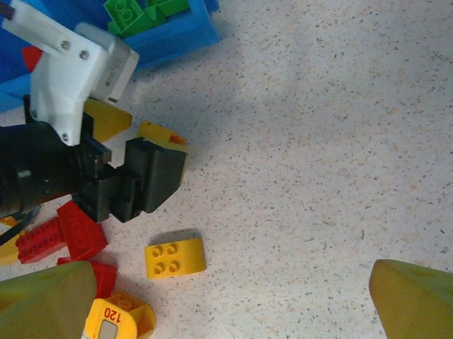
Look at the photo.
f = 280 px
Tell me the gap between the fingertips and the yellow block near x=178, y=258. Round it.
18 centimeters
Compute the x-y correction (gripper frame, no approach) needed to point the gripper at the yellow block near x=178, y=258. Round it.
left by 5 centimeters / down by 12 centimeters
